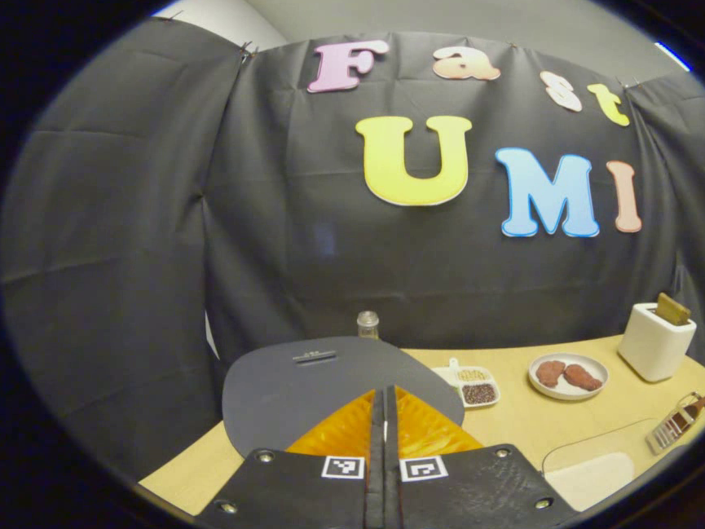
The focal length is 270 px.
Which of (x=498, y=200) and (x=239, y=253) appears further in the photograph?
(x=239, y=253)

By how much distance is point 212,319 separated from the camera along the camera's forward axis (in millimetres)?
853

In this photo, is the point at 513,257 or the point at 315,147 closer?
the point at 513,257

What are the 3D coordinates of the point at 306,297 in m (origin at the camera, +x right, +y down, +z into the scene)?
(-0.146, 0.118, 0.796)

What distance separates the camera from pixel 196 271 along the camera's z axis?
2.512 ft

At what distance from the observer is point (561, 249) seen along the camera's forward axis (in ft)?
2.026

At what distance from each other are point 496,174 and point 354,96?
0.559 metres

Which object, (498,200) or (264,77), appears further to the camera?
(264,77)

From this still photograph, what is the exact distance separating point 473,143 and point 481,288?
20.00 inches

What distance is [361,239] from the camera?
2.433 feet

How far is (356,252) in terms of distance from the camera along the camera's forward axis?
2.456ft

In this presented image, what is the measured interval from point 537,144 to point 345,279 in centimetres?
80.5

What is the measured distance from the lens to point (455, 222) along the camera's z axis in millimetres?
688

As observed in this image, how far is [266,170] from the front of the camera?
0.779m

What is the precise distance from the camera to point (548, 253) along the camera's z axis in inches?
24.80

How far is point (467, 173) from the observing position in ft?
2.183

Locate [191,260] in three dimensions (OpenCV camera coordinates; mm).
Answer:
(-540, -13, 752)

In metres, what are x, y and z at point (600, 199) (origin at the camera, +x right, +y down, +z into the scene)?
(0.837, -0.257, 0.558)

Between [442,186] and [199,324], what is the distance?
917mm

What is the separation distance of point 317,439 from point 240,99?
118.1cm

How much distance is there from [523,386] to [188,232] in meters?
1.053
